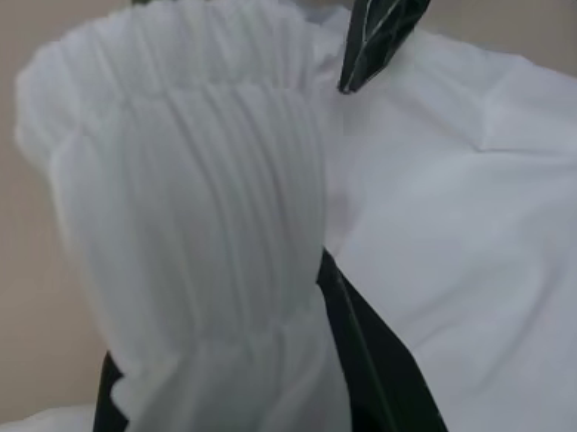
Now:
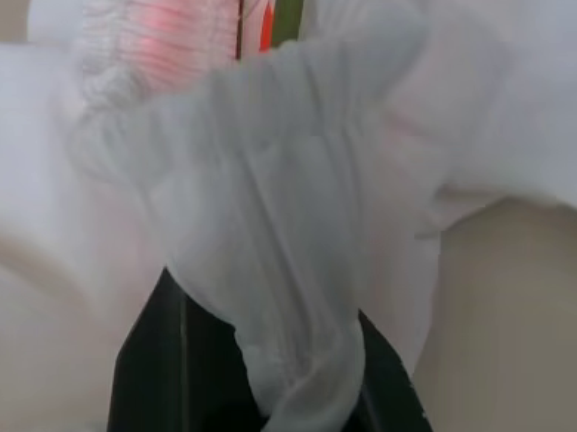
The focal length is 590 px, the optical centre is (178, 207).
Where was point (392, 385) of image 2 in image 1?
on the gripper
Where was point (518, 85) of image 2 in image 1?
hidden
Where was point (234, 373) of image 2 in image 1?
on the gripper
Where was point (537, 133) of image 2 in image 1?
hidden
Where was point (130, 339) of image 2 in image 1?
on the gripper
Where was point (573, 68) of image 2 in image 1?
hidden
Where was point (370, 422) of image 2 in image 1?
on the gripper
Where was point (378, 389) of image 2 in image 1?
on the gripper
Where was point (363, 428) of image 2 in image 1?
on the gripper
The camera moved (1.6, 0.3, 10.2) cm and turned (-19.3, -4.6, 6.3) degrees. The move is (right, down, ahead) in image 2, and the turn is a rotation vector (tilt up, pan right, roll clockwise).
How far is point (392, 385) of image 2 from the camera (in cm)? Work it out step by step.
In image 1: it moves with the camera, so can't triangulate
Estimated depth ≈ 6.1 cm
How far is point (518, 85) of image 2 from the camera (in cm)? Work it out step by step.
In image 1: hidden, so can't triangulate
Estimated depth ≈ 13.0 cm
